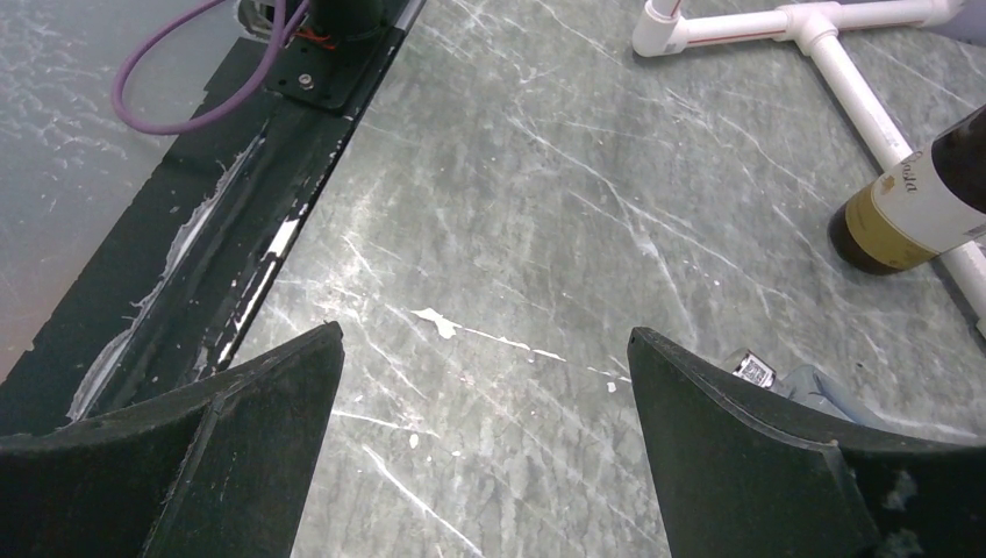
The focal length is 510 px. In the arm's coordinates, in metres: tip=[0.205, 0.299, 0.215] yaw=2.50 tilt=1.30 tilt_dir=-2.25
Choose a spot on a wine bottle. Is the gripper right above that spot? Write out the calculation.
Wine bottle: at (912, 215)
Going straight down, the gripper lands at: (454, 431)
Error right in the picture ≈ 0.321 m
Error up in the picture ≈ 0.145 m
Picture right, in the arm's axes = (cos(yaw), sin(yaw)) = (cos(2.50), sin(2.50)) = (-0.801, 0.598)
Picture up, in the arm's axes = (-sin(yaw), cos(yaw)) = (-0.598, -0.801)
Move = error right · picture right + error up · picture up = 0.321 · (-0.801, 0.598) + 0.145 · (-0.598, -0.801) = (-0.344, 0.076) m
Target = tip + move = (0.205, 0.299) + (-0.344, 0.076) = (-0.139, 0.375) m
Distance to move = √((-0.344)² + 0.076²) = 0.352 m
Lined up (within 0.02 m)? 0.352 ≥ 0.02, so no
